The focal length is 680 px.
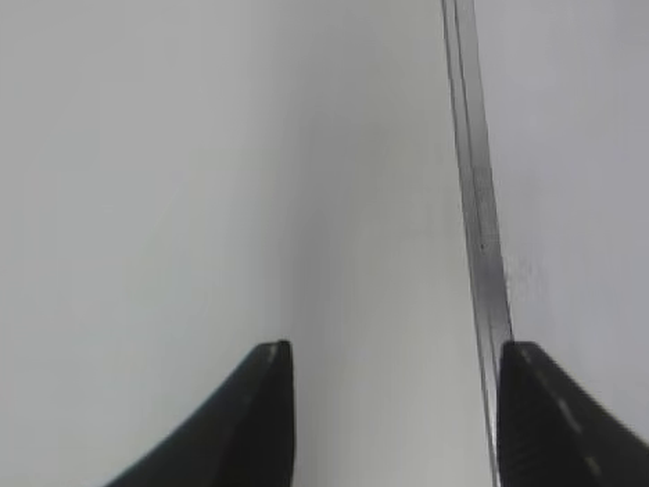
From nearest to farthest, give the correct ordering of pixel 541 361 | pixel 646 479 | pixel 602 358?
1. pixel 646 479
2. pixel 541 361
3. pixel 602 358

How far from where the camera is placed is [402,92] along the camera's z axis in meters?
0.404

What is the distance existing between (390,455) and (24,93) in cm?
33.4

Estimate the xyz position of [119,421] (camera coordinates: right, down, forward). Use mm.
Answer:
(-114, 99, 398)

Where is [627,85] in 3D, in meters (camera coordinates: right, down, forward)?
(0.168, -0.088, 0.366)

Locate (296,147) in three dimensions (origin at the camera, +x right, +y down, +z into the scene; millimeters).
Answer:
(-17, -58, 413)

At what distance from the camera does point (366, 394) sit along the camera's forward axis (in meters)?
0.369

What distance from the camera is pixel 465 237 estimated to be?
1.224 ft

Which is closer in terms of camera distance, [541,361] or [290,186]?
[541,361]

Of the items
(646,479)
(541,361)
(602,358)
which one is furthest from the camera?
(602,358)

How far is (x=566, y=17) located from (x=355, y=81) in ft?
0.424

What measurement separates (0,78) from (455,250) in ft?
1.081

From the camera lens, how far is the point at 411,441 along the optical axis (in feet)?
1.172

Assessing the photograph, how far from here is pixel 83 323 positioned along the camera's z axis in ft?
1.371

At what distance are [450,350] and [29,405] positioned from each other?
0.244 m

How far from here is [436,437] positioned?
354 mm

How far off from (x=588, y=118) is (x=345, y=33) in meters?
0.158

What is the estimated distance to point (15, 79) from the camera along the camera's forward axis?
47.3 cm

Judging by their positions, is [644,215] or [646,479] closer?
[646,479]

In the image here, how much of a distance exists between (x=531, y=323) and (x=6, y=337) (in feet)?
1.008

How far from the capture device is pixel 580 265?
0.352 m

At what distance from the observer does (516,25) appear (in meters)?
0.391
